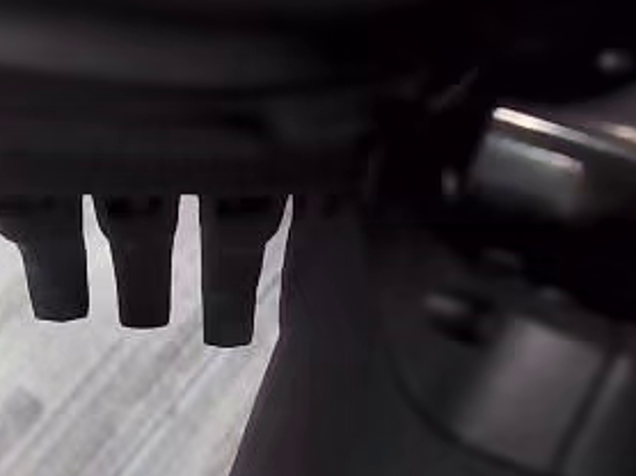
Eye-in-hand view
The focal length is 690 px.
- Which is closer: pixel [37, 266], pixel [380, 447]?
(1) pixel [380, 447] (2) pixel [37, 266]
- (1) pixel [380, 447]
- How far back from the lens is pixel [374, 394]?
(1) 22 cm (2) 15 cm (3) 10 cm (4) 6 cm
- (4) 6 cm
- Report the depth value at pixel [277, 175].
(1) 13 cm (2) 55 cm (3) 27 cm (4) 7 cm
- (4) 7 cm
- Quick sanity check: pixel [401, 227] more than 10 cm out from the camera?
(1) Yes (2) No
- (2) No
- Estimate how far from the lens pixel [307, 264] is.
(1) 2 cm (2) 7 cm (3) 16 cm (4) 3 cm
- (2) 7 cm
- Does pixel [94, 156] sit beyond the 10 cm mark from the camera?
(1) Yes (2) No
- (2) No
